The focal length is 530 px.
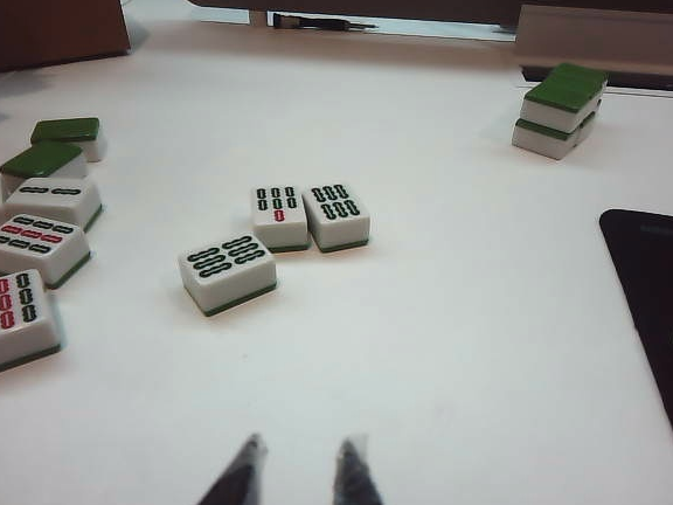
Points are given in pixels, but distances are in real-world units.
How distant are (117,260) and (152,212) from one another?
0.167ft

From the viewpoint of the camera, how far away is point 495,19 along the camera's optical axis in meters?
0.647

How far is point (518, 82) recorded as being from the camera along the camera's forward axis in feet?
1.841

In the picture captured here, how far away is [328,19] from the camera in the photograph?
0.689 metres

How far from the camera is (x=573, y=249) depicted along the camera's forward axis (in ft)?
1.096

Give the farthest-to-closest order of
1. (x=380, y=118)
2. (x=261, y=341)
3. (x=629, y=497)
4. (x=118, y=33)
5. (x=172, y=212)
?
1. (x=118, y=33)
2. (x=380, y=118)
3. (x=172, y=212)
4. (x=261, y=341)
5. (x=629, y=497)

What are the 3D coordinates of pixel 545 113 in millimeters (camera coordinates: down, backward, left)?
(-110, -418, -166)

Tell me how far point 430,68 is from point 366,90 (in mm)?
101

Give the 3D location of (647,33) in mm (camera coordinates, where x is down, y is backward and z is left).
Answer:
(-253, -604, -359)

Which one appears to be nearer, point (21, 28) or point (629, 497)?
point (629, 497)

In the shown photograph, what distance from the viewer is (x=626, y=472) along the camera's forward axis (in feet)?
0.708

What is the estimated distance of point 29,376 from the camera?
0.818 feet

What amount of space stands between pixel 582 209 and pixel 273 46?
1.379 ft

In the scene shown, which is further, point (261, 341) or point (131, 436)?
point (261, 341)

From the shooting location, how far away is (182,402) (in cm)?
23.9

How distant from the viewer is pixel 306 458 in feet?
0.718

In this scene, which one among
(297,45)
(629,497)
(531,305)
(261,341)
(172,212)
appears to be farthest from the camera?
(297,45)

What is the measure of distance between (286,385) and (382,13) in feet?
1.809

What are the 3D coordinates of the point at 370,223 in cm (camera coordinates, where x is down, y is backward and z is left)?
(-1.9, -35.2, -2.3)

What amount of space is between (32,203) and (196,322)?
0.132m

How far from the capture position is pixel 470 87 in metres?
0.548

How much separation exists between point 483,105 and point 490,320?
295 millimetres

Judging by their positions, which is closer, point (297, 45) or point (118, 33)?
point (118, 33)
